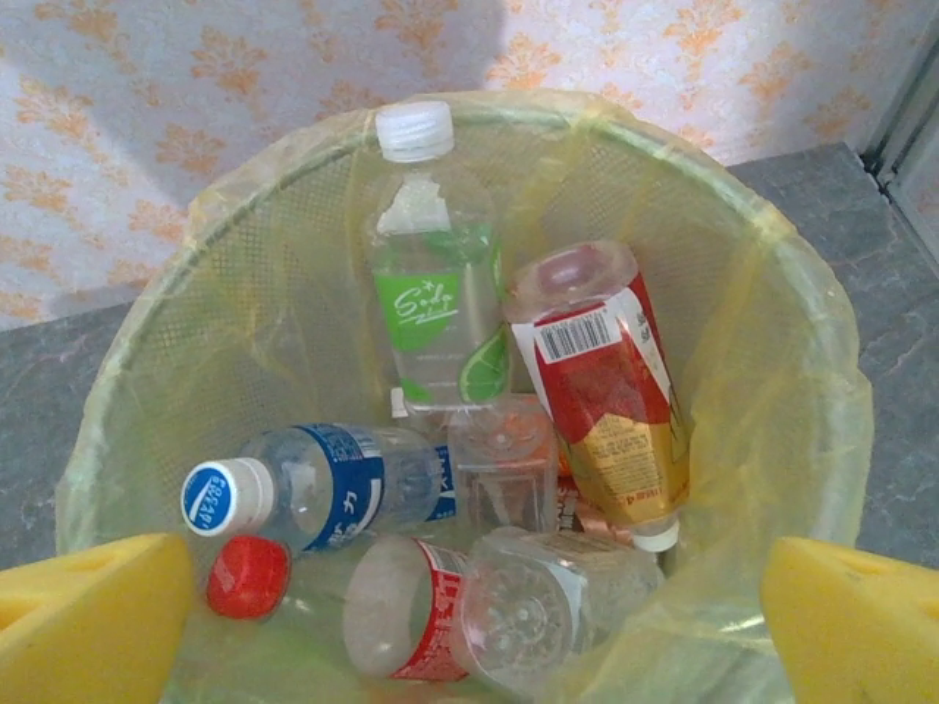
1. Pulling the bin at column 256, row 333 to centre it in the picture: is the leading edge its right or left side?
right
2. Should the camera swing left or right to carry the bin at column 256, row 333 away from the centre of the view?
right
